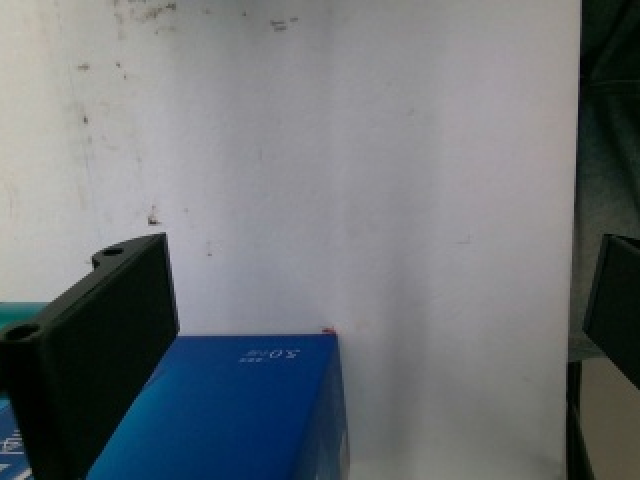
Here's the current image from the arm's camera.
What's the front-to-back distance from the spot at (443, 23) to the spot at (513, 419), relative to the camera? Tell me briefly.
Around 1.6 inches, I think.

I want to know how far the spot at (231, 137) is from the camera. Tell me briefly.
10.6 inches.

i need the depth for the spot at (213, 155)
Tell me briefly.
Roughly 10.7 inches from the viewpoint.

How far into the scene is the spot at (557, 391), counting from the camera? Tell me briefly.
10.5 inches.

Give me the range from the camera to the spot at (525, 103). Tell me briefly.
9.3 inches, roughly.

